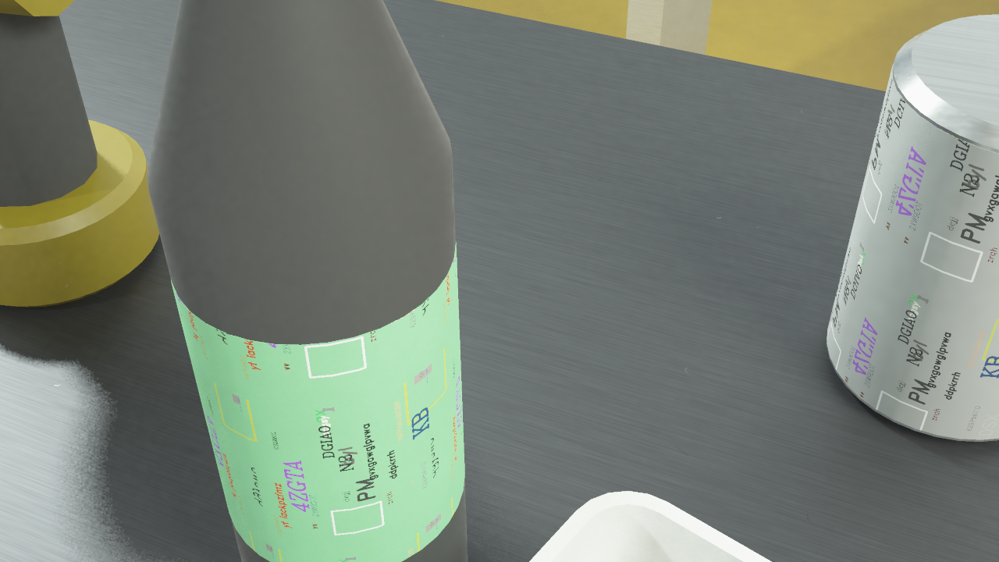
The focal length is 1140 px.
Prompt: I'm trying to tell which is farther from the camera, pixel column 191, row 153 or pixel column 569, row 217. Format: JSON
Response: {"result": "pixel column 569, row 217"}

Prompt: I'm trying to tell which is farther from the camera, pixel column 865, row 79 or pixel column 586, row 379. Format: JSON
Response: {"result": "pixel column 865, row 79"}

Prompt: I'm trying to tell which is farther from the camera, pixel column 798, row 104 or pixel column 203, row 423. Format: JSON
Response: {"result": "pixel column 798, row 104"}

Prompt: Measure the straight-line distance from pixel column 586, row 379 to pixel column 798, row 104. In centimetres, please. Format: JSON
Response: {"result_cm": 19.7}

